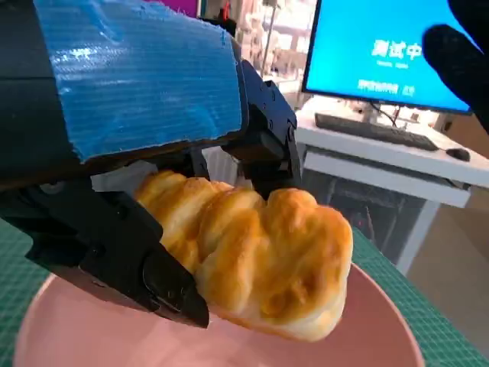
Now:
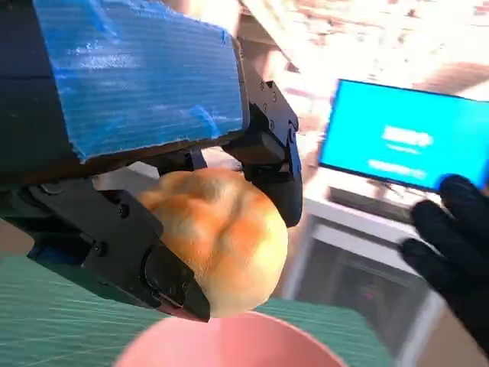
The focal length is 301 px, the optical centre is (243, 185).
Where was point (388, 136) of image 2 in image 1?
[376, 51]
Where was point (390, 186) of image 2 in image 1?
[380, 107]
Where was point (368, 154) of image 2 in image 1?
[356, 74]
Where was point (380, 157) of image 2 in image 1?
[368, 76]
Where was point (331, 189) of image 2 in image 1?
[319, 115]
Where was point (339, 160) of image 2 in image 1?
[325, 84]
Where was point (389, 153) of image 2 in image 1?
[377, 70]
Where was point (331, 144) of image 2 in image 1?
[315, 67]
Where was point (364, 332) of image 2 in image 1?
[364, 241]
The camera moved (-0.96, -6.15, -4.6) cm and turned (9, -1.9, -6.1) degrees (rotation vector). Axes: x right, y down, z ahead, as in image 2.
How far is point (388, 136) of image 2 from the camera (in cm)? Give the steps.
Match in image 1: (376, 51)
Lens distortion: small
Without the rotation = (376, 51) rotated by (-9, 1.9, 6.1) degrees = (392, 117)
Disparity in y = 117 - 136 = -19 px
Pixels from centre = 117 - 185 = -68 px
Depth = (focal length × move down - pixels from centre × move ahead) / disparity = (301 × (-6.15) - (-68) × (-4.6)) / (-19) = (-1851.15 - 312.8) / (-19) = -2163.95 / (-19) = 113.9 cm
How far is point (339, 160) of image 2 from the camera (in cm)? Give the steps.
Match in image 1: (325, 84)
Lens distortion: small
Without the rotation = (325, 84) rotated by (-9, 1.9, 6.1) degrees = (340, 143)
Disparity in y = 143 - 160 = -17 px
Pixels from centre = 143 - 185 = -42 px
Depth = (focal length × move down - pixels from centre × move ahead) / disparity = (301 × (-6.15) - (-42) × (-4.6)) / (-17) = (-1851.15 - 193.2) / (-17) = -2044.35 / (-17) = 120.3 cm
